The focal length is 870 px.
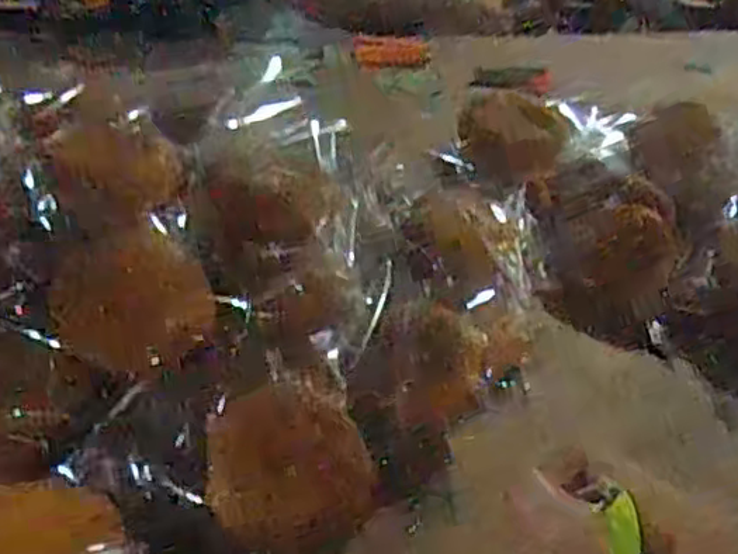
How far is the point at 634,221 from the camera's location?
66.3cm

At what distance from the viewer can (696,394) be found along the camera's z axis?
21.68 inches

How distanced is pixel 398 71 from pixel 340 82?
0.227 feet

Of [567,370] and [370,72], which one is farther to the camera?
[370,72]

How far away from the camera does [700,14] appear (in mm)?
1964

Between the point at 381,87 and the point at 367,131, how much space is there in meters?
0.053

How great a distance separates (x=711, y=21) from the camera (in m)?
1.929

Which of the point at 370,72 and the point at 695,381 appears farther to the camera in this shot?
the point at 370,72

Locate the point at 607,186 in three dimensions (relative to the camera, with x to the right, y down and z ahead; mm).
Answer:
(185, -70, 672)

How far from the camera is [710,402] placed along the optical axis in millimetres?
543

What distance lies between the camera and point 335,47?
3.363 feet

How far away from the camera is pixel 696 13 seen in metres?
1.975

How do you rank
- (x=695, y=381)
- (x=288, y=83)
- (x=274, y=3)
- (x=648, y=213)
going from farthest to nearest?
(x=274, y=3) → (x=288, y=83) → (x=648, y=213) → (x=695, y=381)

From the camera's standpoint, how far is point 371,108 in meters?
1.016

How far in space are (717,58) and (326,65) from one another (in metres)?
0.524

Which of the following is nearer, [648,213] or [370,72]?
[648,213]

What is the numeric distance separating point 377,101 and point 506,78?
151mm

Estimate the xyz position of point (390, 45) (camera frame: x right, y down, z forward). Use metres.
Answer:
(0.025, -0.273, 1.033)

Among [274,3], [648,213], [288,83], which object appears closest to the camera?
[648,213]

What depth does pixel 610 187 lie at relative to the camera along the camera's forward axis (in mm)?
671

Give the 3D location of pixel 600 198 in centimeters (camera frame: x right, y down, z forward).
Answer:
(18.0, -6.1, 67.3)

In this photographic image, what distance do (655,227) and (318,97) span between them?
48.6 cm

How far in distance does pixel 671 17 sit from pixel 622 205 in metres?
1.547
